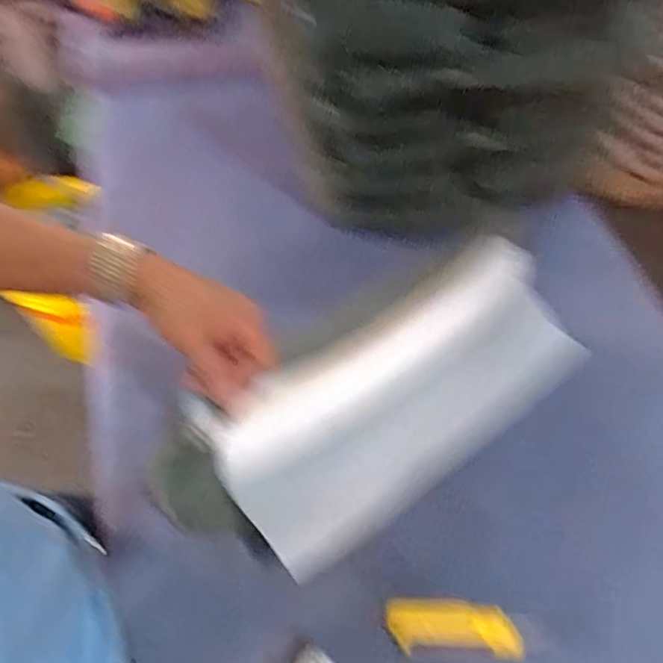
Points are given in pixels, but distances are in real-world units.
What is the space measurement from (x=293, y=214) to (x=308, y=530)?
591 millimetres

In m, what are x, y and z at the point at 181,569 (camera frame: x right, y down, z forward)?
(-0.151, 0.240, 0.581)

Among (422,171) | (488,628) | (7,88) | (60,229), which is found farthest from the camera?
(7,88)

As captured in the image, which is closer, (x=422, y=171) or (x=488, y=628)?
(x=488, y=628)

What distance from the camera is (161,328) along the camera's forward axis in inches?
17.38

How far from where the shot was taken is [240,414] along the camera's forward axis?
0.454m

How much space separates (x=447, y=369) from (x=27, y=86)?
120.5cm

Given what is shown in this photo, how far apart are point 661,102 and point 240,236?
1.442m

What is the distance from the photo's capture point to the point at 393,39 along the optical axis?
607 mm

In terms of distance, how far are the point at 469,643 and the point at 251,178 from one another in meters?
0.734

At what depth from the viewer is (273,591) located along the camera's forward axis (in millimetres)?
576

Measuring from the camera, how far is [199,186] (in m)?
1.011

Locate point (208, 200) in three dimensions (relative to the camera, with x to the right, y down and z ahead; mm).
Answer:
(-217, -232, 1017)

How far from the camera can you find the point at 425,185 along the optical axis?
0.754 meters

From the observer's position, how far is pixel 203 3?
3.347 ft

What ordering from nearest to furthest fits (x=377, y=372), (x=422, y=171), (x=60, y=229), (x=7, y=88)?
(x=60, y=229)
(x=377, y=372)
(x=422, y=171)
(x=7, y=88)

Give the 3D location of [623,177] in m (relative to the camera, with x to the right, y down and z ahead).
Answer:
(1.039, -0.549, 2.051)

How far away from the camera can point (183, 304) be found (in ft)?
1.428

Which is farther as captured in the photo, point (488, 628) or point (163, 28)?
point (163, 28)

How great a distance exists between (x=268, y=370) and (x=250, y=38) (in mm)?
722

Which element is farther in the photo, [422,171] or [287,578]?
[422,171]

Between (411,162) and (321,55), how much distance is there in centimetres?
19.2

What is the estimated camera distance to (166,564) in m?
0.581
